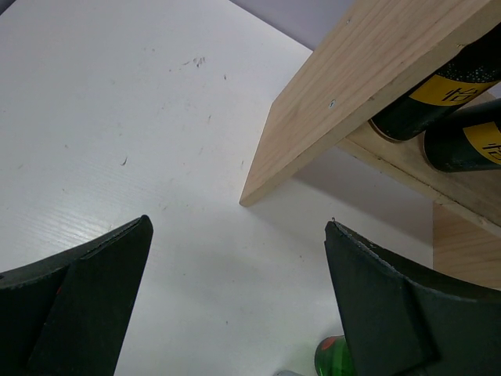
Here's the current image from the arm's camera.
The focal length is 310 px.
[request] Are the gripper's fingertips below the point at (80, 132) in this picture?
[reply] Yes.
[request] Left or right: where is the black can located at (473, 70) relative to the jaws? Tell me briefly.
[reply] That's right.
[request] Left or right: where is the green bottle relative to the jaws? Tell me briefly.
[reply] That's right.
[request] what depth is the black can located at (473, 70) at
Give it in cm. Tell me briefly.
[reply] Roughly 19.6 centimeters.
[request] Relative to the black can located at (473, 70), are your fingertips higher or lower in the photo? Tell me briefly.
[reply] In the photo, the fingertips appear lower than the black can located at (473, 70).
